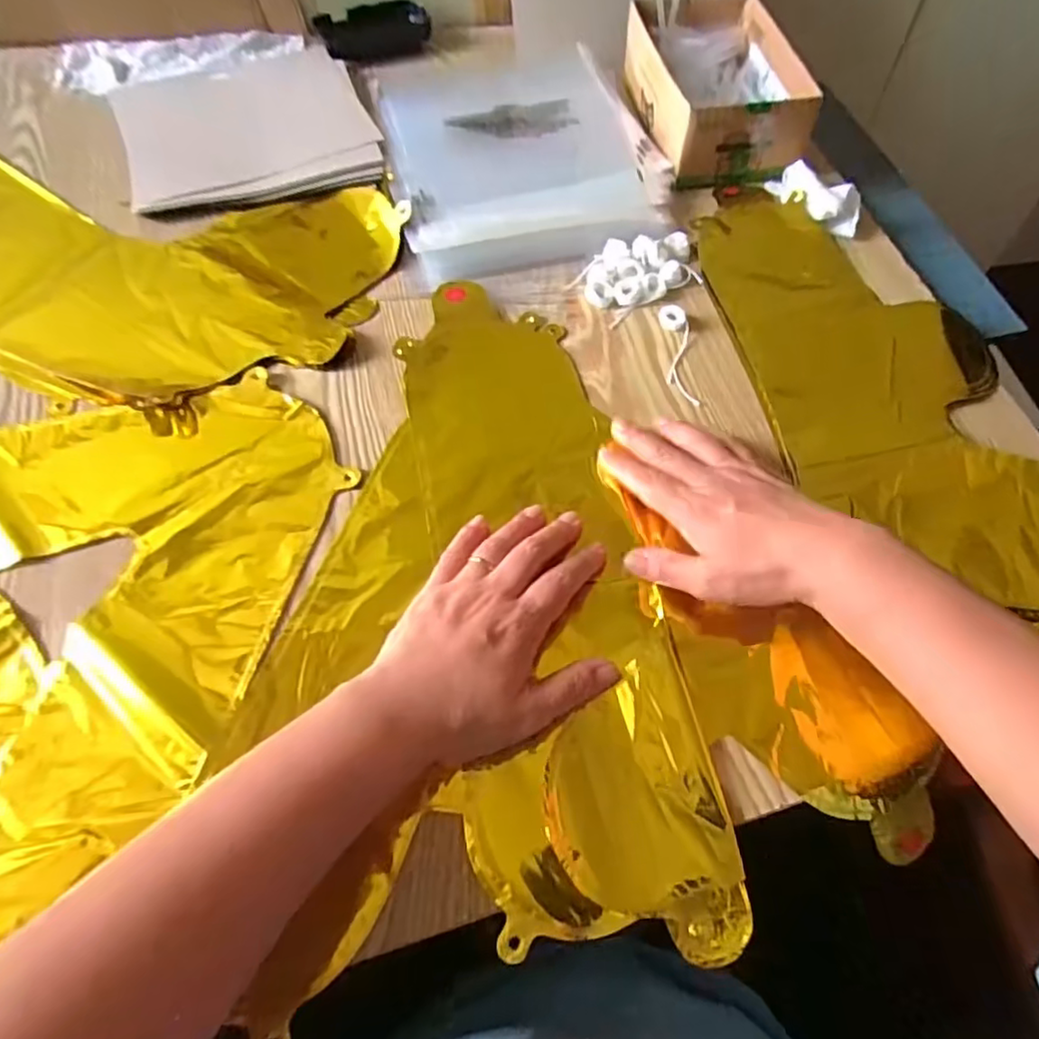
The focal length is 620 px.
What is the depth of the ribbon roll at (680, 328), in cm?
46.7
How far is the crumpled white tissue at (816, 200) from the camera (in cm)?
54.7
